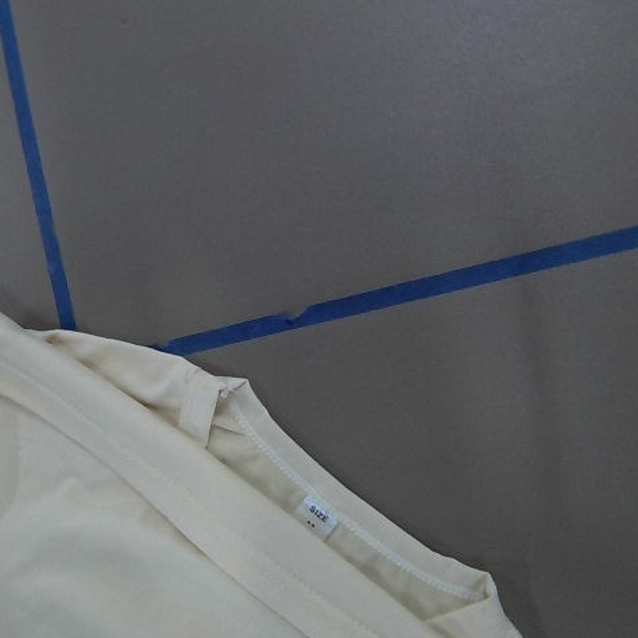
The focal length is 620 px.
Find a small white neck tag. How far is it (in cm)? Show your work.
Pixel: (310, 513)
Edge pixels: (301, 505), (332, 530)
Size in pixels = sqrt((332 - 301)^2 + (530 - 505)^2) = 40 px
Actual size: about 2.0 cm
Depth = focal length * actual size / size in pixels = 620 * 2.0 / 40 = 31.0 cm
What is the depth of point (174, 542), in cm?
33.2
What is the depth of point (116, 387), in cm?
34.3
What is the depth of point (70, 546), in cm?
34.7
